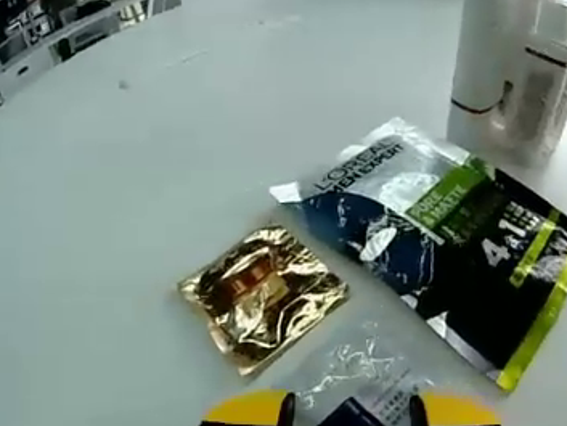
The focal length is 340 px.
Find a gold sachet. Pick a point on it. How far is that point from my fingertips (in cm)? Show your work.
Where the fingertips would meet: at (327, 375), depth ≈ 12.4 cm
Gold sachet: at (261, 296), depth ≈ 15.5 cm
Forward = object depth − fingertip depth = 15.5 − 12.4 = 3.1 cm
Right of the fingertips ≈ -3.2 cm
Down from the fingertips ≈ -2.6 cm
Distance = √(forward² + right² + down²) = √(3.1² + (-3.2)² + (-2.6)²) = 5.2 cm
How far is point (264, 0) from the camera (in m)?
0.603
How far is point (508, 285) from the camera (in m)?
0.148
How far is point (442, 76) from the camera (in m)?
0.294
